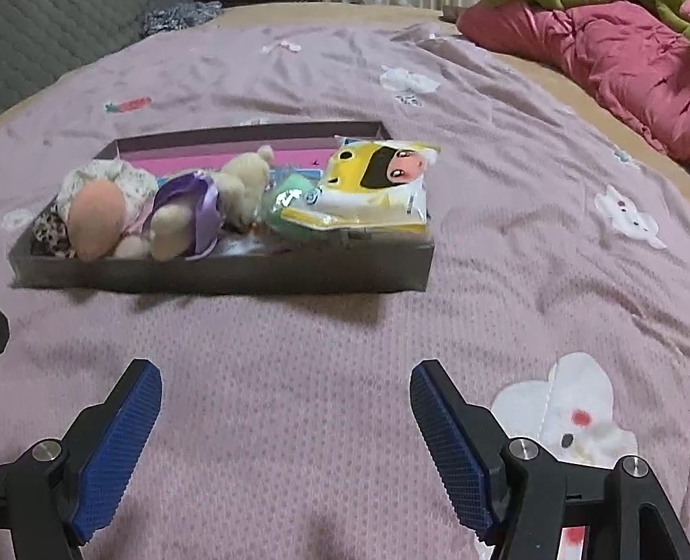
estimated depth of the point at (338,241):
24.4 cm
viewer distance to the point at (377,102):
49.8 cm
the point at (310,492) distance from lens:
16.7 cm
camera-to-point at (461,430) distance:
8.7 cm
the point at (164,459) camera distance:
17.2 cm
